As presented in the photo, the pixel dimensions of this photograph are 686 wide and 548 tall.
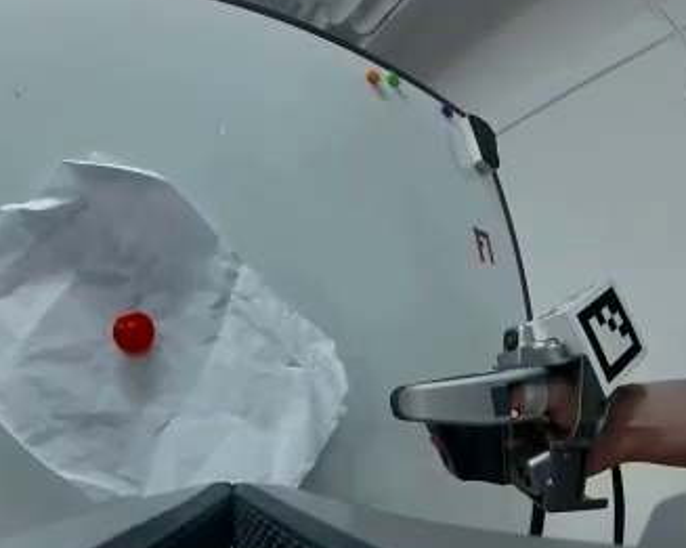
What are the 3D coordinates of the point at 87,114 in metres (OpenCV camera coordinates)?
(-0.212, -0.158, 0.214)

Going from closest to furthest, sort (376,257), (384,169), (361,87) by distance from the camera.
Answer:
(376,257) < (384,169) < (361,87)

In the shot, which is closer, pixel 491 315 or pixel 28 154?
pixel 28 154

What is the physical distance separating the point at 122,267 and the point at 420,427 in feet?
1.112

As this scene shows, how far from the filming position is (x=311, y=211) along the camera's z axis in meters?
0.333

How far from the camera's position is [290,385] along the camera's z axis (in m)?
0.229

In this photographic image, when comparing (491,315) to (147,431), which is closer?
(147,431)

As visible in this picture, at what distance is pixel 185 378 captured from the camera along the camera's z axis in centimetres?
19.9

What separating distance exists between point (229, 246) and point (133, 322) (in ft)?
0.350

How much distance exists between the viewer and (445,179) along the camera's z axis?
1.767 ft

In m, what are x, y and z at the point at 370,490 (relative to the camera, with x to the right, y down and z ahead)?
(0.039, 0.206, 0.275)

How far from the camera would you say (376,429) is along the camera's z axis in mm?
300

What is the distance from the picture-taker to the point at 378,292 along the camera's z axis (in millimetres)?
356

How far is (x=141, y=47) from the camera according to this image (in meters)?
0.274

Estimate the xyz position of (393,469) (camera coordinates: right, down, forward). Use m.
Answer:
(0.063, 0.196, 0.300)

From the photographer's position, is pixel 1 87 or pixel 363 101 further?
pixel 363 101

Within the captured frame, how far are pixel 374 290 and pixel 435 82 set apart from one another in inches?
71.26

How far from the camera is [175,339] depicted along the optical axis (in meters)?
0.205

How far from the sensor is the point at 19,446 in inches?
4.40

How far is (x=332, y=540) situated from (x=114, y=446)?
183mm

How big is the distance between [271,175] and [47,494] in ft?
1.108

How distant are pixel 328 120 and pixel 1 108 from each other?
359 mm

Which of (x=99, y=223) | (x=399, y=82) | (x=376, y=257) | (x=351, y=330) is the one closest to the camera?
(x=99, y=223)
